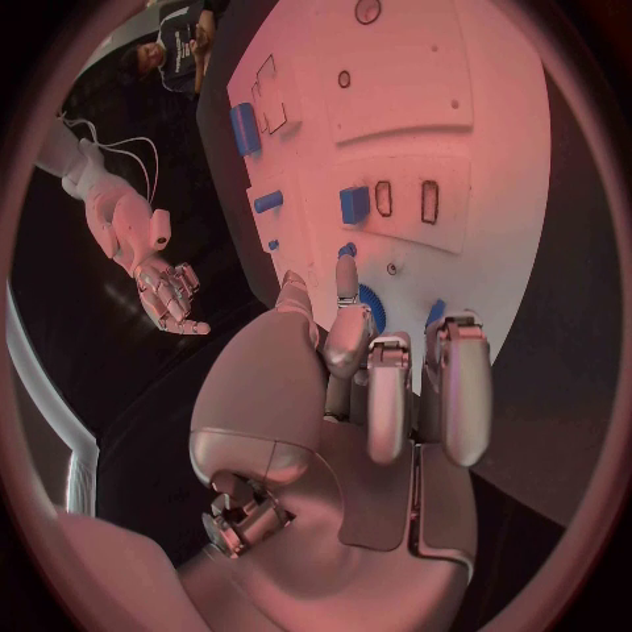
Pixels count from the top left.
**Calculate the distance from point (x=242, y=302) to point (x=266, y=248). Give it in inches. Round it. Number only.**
34

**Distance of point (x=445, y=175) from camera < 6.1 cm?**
no

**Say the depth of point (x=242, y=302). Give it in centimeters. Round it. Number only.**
109

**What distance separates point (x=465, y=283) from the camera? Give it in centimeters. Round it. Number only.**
11

